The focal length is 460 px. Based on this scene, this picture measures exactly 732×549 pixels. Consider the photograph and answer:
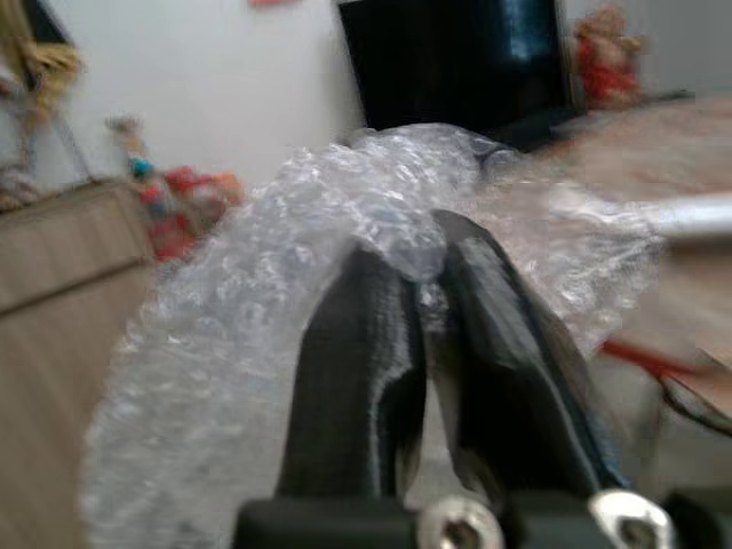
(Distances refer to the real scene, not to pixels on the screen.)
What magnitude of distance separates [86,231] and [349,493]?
1.04 metres

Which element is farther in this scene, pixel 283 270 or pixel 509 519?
pixel 283 270

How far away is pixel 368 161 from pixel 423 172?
0.044 feet

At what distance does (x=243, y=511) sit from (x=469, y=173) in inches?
3.50

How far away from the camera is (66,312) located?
931 mm

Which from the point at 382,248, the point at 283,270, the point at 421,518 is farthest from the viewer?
the point at 283,270

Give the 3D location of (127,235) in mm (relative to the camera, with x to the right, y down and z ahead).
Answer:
(-499, -76, 960)

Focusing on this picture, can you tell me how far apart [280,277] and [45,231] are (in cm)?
101.0

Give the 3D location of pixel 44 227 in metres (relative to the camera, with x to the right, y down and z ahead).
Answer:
(-0.633, -0.088, 0.903)

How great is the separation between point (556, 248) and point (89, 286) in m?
1.03

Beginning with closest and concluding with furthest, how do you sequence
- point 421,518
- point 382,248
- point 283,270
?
1. point 421,518
2. point 382,248
3. point 283,270

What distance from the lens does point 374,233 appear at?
0.08 meters

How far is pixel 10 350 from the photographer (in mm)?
902

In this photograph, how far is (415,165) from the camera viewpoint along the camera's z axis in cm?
11.2

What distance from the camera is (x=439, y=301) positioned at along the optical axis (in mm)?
70

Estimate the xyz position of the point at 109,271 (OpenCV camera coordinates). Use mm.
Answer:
(-533, -1, 954)

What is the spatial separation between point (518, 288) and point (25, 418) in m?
1.14

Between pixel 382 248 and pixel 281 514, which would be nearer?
pixel 281 514

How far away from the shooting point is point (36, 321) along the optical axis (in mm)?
913

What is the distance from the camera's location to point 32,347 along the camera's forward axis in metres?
0.92

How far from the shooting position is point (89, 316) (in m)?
0.95

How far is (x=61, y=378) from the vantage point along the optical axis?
94.0 centimetres
